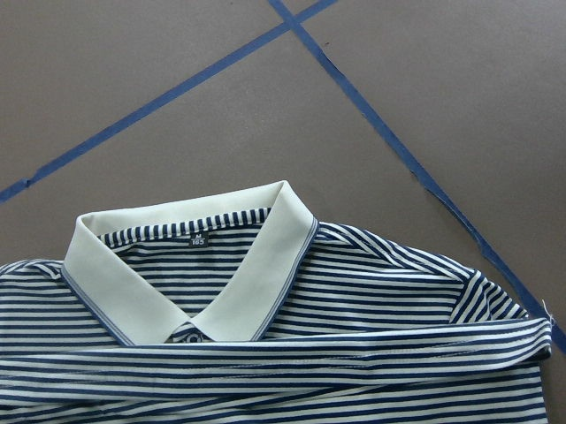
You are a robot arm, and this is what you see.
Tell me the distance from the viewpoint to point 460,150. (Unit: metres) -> Roughly 0.330 m from the viewpoint.
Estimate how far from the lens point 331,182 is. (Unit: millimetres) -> Maybe 327 mm.
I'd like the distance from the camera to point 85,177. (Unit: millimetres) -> Somewhere near 336 mm.
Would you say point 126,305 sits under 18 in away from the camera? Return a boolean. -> true
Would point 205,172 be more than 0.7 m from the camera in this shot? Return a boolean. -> false
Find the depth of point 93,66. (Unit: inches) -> 14.5 in.
